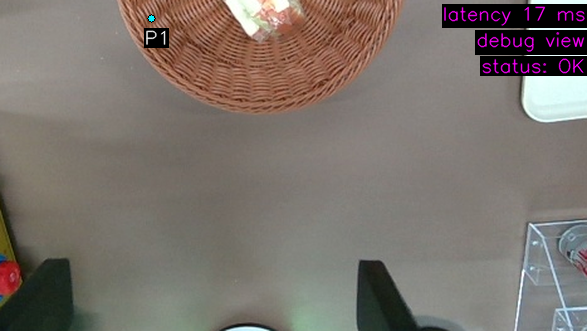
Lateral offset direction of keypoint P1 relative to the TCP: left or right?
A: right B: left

B

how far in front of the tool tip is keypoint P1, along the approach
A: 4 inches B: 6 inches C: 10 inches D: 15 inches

D

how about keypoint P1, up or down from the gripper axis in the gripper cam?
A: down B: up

B

